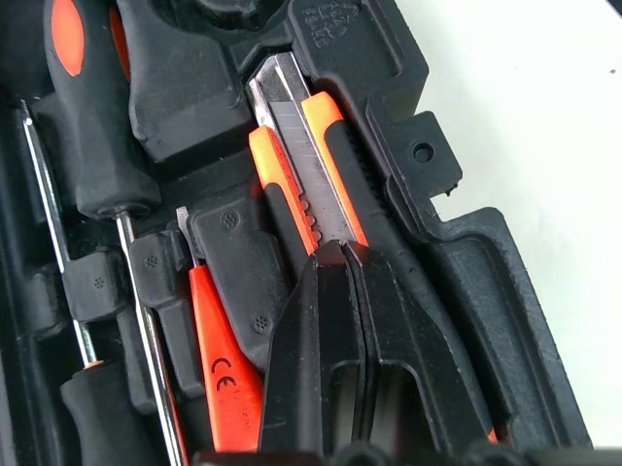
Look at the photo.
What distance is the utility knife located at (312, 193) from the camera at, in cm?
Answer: That's 10.5 cm.
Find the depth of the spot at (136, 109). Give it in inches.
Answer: The camera is 4.5 in from the spot at (136, 109).
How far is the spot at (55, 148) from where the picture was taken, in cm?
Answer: About 13.0 cm from the camera.
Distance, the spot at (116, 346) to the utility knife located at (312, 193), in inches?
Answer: 2.9 in or so.
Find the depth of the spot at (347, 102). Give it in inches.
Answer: The depth is 4.1 in.
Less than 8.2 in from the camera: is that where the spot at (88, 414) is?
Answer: Yes.
